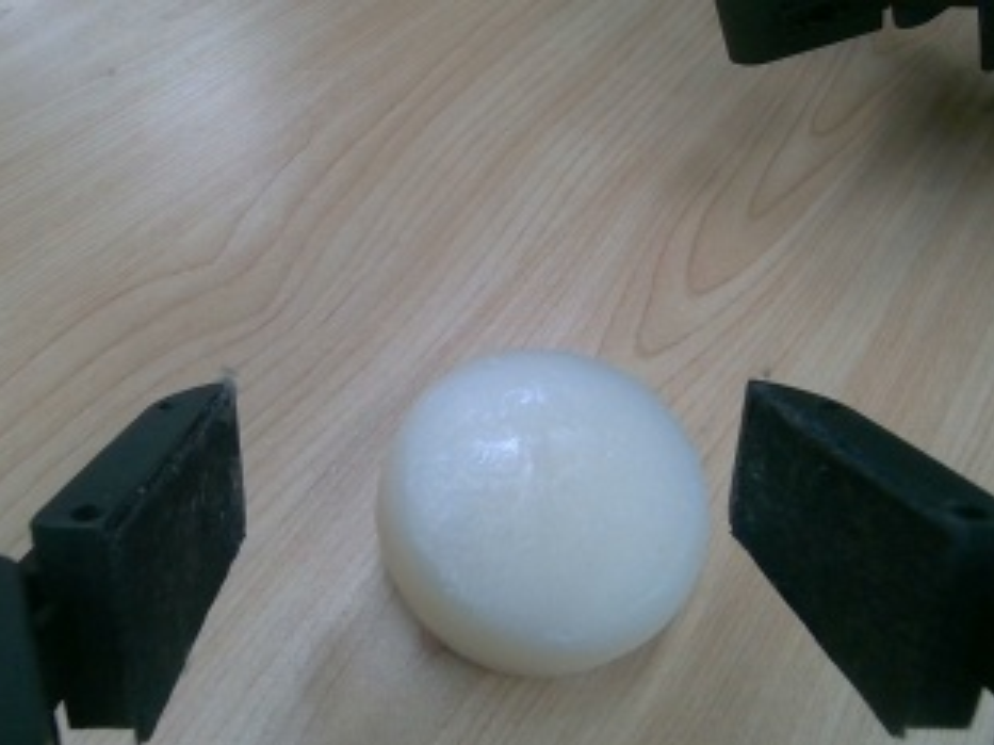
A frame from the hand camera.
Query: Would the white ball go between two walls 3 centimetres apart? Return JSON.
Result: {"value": false}
